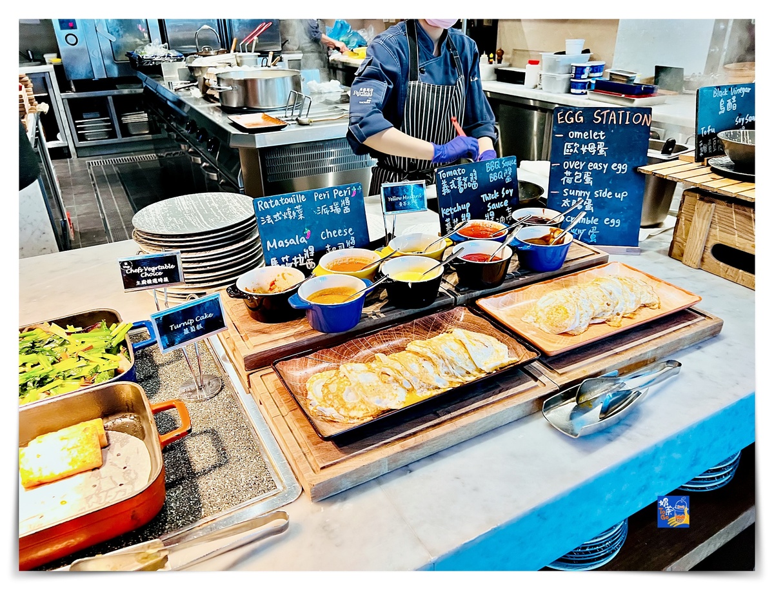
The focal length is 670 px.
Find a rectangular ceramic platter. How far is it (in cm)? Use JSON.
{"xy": [387, 344], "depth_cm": 107.7}
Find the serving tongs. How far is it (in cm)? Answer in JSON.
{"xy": [182, 541], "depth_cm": 80.8}
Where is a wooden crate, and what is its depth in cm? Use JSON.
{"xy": [716, 235], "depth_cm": 134.9}
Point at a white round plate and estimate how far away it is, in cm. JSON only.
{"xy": [193, 213], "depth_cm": 132.8}
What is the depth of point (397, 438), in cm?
91.6
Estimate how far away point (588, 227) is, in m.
1.491
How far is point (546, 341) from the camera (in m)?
1.062
